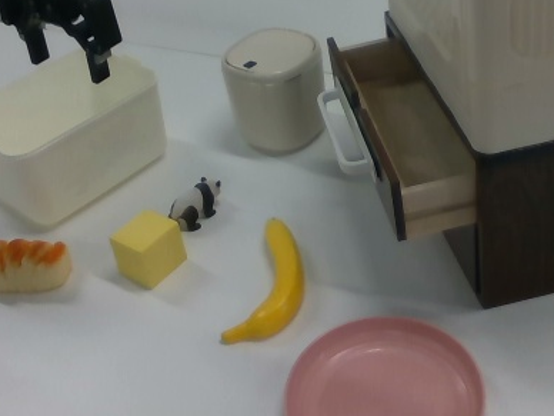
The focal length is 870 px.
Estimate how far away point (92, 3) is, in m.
0.86
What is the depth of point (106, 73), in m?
0.92
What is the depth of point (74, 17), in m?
0.90
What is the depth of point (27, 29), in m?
0.94
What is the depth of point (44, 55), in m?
0.97
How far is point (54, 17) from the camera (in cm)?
89.1
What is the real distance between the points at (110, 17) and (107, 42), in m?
0.03
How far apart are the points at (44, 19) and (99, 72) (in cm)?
7.9
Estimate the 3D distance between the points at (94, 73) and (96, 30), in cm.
6.0
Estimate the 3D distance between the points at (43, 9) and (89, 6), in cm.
7.3
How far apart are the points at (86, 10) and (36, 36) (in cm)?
12.1
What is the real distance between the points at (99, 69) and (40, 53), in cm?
9.8
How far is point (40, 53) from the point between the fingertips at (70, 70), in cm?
4.5
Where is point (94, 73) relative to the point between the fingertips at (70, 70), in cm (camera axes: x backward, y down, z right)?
3.7, 0.5, 3.6
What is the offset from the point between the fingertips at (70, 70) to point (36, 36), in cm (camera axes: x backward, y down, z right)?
-0.4, -3.8, -3.9
